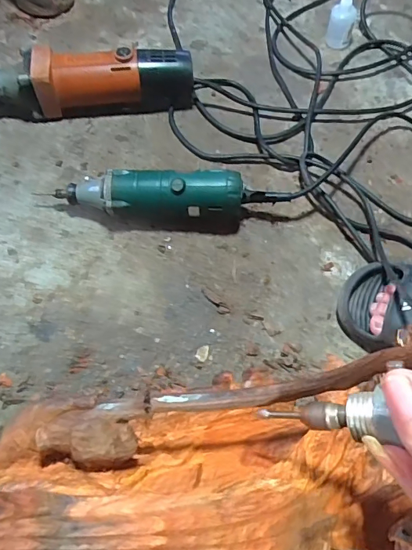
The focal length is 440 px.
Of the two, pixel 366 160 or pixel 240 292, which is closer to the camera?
pixel 240 292

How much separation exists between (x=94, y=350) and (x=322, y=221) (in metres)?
0.306

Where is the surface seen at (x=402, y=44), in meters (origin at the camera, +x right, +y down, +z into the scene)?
(0.296, -0.348, 0.658)

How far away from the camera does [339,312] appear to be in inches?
18.25

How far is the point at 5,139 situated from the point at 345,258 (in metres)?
0.450

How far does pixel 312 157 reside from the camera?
0.546 meters

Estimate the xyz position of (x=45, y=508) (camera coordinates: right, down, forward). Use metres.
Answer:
(-0.050, 0.073, 0.137)

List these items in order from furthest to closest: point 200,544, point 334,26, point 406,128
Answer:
point 334,26 → point 406,128 → point 200,544

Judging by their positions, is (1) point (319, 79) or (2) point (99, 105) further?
(1) point (319, 79)

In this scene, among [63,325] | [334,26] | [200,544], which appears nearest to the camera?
[200,544]

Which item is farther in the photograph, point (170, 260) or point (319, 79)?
point (319, 79)

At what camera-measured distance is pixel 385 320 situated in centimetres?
44.1

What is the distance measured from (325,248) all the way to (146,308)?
0.725 ft

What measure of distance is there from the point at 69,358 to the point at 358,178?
1.337ft

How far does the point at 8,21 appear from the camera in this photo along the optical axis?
0.664 metres

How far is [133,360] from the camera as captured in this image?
1.440ft

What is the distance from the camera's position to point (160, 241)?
49.8 cm

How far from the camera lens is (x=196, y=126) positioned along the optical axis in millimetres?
587

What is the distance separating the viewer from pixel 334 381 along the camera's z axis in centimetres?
20.6

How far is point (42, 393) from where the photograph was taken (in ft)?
1.380

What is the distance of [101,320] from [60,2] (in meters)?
0.518

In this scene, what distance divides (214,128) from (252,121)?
2.07 inches

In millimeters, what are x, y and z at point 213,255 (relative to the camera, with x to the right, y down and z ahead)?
(8, -23, 495)
